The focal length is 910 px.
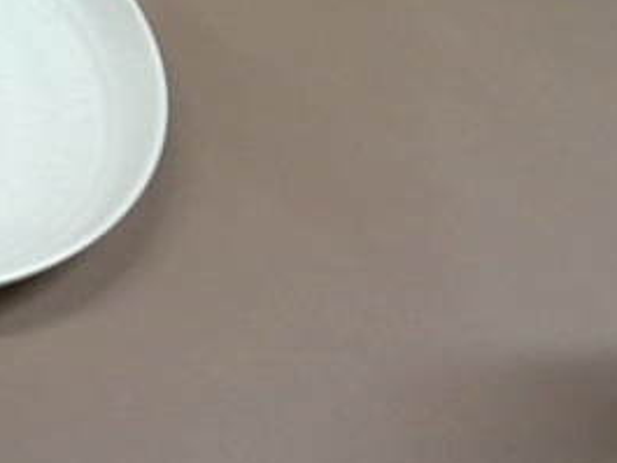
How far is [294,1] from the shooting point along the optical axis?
45.6cm

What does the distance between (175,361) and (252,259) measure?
6.0 cm

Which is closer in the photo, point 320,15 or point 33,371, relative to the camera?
point 33,371

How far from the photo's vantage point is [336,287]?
14.17 inches

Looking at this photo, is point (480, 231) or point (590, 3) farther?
point (590, 3)

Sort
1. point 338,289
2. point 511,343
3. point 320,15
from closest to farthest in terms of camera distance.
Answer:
point 338,289, point 511,343, point 320,15

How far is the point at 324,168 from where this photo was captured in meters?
0.397

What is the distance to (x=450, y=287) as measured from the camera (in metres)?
0.391

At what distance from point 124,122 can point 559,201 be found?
0.233 meters

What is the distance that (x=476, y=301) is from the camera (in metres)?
0.393

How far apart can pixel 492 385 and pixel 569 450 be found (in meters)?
0.042

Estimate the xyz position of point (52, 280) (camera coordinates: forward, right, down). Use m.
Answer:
(0.302, -0.087, 0.017)

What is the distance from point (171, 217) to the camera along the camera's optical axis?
0.341 m

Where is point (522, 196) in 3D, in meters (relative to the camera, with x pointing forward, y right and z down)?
(0.452, 0.104, -0.016)

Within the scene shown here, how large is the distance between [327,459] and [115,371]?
80mm

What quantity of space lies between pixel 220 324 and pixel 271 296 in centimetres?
2.7

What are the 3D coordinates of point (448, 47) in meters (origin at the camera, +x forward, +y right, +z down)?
(0.496, 0.073, -0.095)

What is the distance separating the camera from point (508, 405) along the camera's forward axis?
36.6 centimetres

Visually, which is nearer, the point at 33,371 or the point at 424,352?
the point at 33,371

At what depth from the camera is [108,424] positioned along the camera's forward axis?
11.01 inches

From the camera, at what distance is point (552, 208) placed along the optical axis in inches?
18.07

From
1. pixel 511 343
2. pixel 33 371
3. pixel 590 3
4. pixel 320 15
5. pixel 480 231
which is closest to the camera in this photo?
pixel 33 371

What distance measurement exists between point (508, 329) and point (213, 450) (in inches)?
6.22
